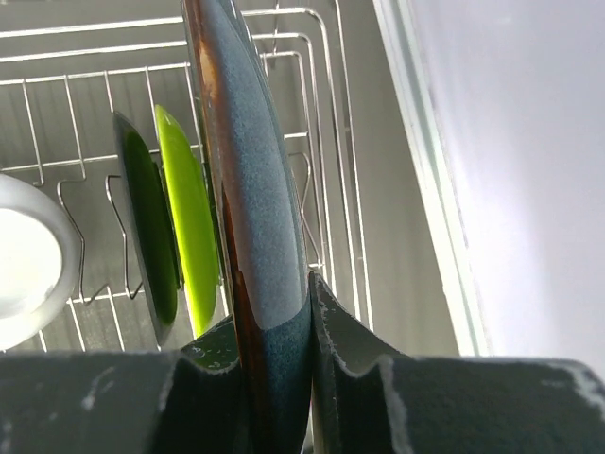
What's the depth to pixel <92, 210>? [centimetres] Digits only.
30.9
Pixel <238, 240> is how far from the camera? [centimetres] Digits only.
7.2
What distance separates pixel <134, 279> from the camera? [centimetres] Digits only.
32.2
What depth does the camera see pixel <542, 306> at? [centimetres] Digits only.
31.8
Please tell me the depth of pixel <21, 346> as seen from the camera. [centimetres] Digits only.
32.1
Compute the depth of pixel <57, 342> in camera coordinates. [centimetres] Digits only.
32.5
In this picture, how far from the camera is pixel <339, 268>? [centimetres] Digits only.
34.1
